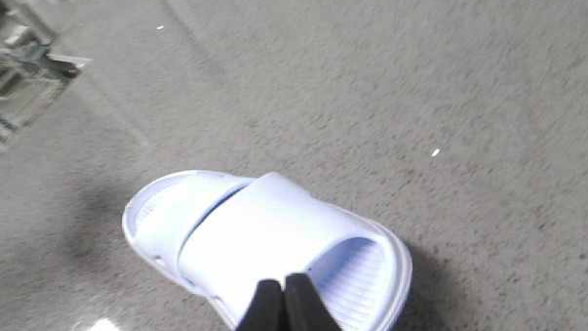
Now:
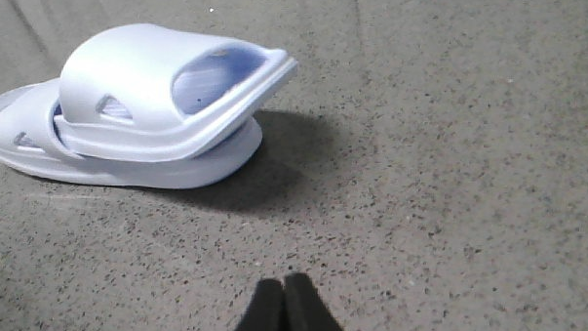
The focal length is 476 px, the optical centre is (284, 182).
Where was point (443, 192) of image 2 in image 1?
out of view
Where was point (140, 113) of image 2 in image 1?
hidden
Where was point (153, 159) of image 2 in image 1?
out of view
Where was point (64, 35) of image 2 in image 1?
[203, 67]
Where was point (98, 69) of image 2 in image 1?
[207, 263]
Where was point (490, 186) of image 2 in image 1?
out of view
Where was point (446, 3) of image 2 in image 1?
out of view
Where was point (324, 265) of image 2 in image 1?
out of view
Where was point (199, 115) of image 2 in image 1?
hidden
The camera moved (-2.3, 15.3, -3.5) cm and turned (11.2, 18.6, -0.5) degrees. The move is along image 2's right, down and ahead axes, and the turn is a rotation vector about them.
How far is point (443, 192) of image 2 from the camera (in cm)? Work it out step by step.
Match in image 1: out of view, so can't triangulate
Depth: about 25.6 cm
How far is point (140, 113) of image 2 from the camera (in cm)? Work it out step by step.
Match in image 1: hidden, so can't triangulate
Depth: about 25.3 cm
